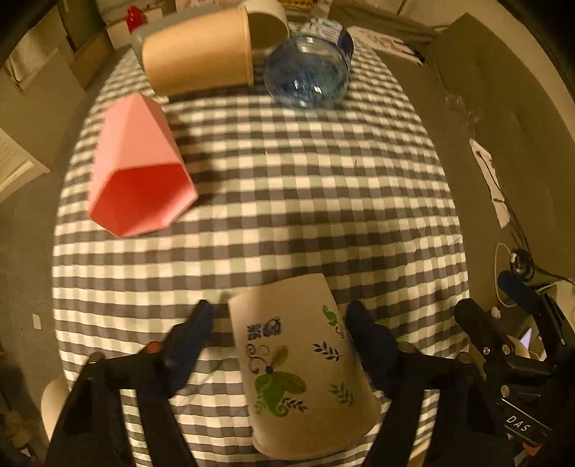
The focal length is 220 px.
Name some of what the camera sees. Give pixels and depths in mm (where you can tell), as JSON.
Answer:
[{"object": "pink faceted cup", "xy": [140, 169], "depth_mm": 88}, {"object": "brown paper cup", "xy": [201, 54]}, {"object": "blue water bottle", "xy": [309, 68]}, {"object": "checked tablecloth", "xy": [287, 201], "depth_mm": 153}]

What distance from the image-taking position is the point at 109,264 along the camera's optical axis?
128 mm

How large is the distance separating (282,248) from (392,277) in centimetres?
8.7

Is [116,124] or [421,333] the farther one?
[421,333]

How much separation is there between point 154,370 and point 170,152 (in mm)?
100

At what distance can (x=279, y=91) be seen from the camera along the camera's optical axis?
0.512ft

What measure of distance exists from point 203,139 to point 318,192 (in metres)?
0.100

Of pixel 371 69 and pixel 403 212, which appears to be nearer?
pixel 403 212

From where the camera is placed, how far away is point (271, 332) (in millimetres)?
87

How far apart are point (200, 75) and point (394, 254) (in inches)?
8.32

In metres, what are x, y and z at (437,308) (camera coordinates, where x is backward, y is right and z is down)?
(-0.149, 0.136, 0.053)

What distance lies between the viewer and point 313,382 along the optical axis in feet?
0.245

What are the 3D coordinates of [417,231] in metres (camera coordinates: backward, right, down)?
(-0.160, 0.116, -0.012)

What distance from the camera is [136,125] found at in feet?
0.304

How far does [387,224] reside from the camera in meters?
0.158

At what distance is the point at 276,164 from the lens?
0.158m

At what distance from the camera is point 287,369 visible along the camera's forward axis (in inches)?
3.08

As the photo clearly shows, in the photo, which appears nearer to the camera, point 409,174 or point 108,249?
point 108,249
